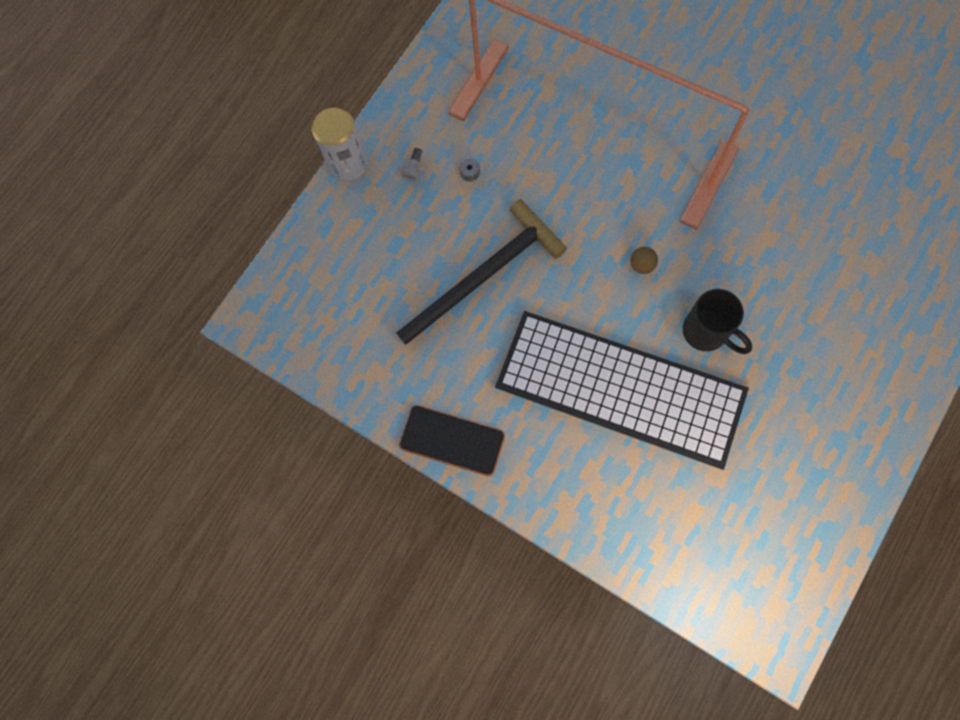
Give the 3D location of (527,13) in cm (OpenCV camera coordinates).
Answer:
(6.7, -49.1, 113.0)

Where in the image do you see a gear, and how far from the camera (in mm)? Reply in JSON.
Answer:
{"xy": [469, 170], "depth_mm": 1301}

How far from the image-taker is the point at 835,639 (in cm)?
186.3

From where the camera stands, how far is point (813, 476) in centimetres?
116.8

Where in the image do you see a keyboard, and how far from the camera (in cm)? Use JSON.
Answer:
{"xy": [623, 389], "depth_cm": 119.8}

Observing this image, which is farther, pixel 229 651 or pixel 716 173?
pixel 229 651

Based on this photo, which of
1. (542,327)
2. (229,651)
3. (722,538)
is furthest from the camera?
(229,651)

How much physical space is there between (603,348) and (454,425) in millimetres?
255

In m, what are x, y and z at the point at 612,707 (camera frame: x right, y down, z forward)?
(0.307, 0.806, 1.849)

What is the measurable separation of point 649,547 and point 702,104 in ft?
2.399

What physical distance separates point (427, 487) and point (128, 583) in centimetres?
77.6

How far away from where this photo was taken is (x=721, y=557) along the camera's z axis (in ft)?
3.757

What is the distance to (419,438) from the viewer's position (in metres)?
1.203

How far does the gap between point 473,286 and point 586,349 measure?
0.660ft

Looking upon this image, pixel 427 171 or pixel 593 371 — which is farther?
pixel 427 171

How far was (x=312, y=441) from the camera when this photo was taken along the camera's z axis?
204.6 centimetres

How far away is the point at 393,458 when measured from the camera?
6.640 feet

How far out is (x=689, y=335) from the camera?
1203 millimetres

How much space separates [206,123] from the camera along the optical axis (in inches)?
90.57
